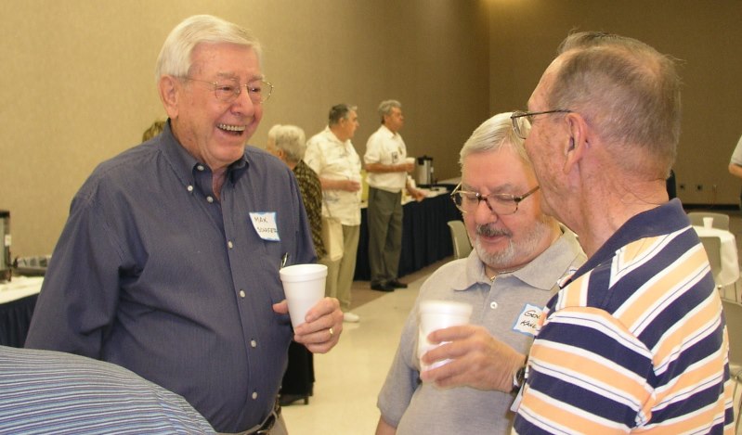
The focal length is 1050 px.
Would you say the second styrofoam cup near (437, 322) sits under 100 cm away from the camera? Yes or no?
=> No.
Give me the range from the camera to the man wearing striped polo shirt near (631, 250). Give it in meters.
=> That's 1.621 m.
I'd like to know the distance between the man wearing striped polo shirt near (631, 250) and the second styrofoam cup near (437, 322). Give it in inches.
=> Best guess: 15.5 in.
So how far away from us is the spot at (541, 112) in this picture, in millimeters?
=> Looks like 1732 mm.
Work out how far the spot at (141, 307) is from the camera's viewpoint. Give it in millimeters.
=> I'd estimate 2197 mm.
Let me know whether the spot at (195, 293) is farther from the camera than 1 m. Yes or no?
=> Yes.
